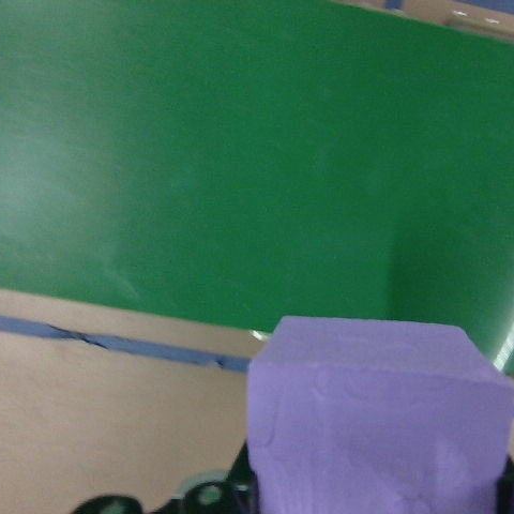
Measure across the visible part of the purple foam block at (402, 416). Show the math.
Real size ≈ 6.7 cm
Endpoints: (249, 414), (511, 419)
Size in pixels = √((511 - 249)² + (419 - 414)²) = 262 px
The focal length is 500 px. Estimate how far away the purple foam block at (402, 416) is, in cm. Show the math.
Distance from the camera = focal length × real size / size in pixels = 500 × 6.7 / 262 = 12.8 cm
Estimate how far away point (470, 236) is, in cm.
24.3
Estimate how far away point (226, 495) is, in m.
0.11
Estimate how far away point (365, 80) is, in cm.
22.4
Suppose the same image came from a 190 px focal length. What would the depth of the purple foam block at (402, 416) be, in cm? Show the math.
Distance from the camera = focal length × real size / size in pixels = 190 × 6.7 / 262 = 4.9 cm
